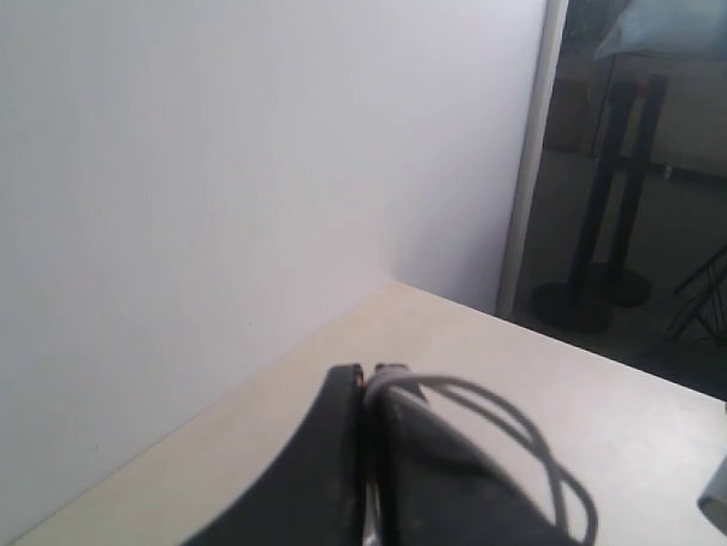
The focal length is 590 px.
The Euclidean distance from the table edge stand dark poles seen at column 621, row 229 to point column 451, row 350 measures 6.7 ft.
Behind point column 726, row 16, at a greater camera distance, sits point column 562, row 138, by 1.7 ft.
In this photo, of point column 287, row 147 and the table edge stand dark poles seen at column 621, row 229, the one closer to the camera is point column 287, row 147.
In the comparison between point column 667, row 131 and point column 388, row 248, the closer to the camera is point column 388, row 248.
